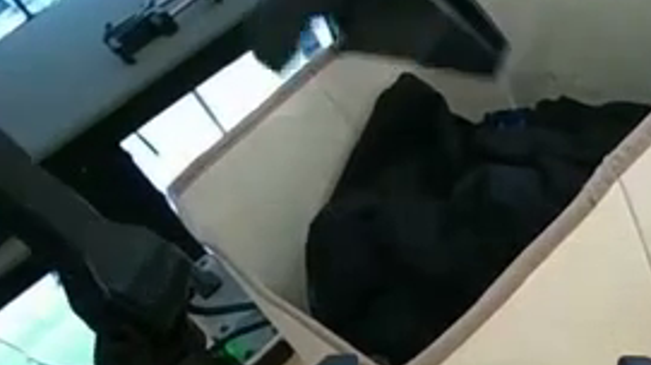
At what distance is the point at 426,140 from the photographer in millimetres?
552

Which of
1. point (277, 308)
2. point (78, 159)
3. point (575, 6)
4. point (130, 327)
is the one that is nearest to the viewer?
point (277, 308)

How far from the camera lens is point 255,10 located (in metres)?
0.312

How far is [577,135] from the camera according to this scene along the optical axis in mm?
494

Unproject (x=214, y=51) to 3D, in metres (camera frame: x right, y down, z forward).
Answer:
(-0.128, -0.156, 0.986)

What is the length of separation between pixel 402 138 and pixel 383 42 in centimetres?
20.4

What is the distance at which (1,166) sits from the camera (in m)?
0.560

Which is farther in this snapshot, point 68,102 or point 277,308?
point 68,102

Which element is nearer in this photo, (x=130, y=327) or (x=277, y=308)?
(x=277, y=308)

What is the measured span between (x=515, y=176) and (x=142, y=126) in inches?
25.11

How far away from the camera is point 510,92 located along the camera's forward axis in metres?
0.630

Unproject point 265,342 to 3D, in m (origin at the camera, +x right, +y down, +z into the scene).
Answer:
(-0.051, 0.141, 0.691)

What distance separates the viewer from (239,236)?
24.02 inches

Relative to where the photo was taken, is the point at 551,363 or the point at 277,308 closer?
the point at 551,363

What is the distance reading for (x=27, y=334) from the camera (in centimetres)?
278.9

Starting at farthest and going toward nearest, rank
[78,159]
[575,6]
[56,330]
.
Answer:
1. [56,330]
2. [78,159]
3. [575,6]

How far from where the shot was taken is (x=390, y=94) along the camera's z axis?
58.7cm

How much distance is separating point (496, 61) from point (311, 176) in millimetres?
281

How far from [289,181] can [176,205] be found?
0.091 m

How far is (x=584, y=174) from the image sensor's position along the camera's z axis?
45.3 cm

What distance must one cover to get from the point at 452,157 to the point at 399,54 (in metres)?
0.172

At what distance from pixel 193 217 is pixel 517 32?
0.911 ft

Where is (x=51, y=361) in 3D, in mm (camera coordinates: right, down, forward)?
(-862, 576, 2581)
